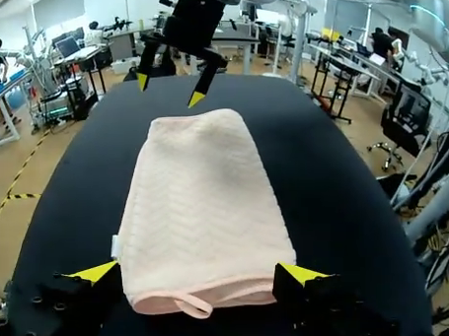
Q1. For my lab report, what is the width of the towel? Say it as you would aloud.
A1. two hundred sixteen millimetres

